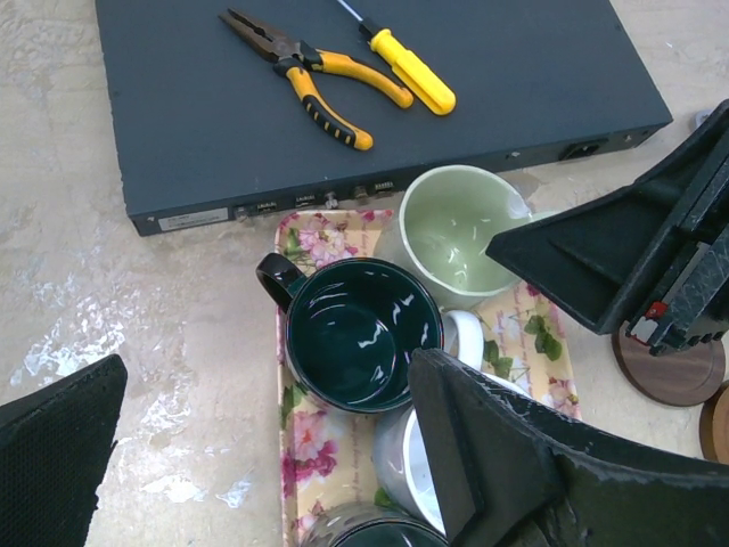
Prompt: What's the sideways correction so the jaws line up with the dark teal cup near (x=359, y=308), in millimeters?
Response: right by 48

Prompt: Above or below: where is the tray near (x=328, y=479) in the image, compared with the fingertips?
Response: Below.

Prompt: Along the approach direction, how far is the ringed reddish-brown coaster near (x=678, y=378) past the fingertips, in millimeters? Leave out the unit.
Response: 111

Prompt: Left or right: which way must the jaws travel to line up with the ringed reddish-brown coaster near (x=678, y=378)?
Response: right

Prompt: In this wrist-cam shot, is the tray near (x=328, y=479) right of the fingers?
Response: Yep.

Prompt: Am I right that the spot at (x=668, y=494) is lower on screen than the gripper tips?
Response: Yep.

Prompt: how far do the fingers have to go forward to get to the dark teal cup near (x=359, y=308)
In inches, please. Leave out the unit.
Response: 5.3

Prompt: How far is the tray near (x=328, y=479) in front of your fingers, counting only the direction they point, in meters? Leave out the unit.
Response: 0.040

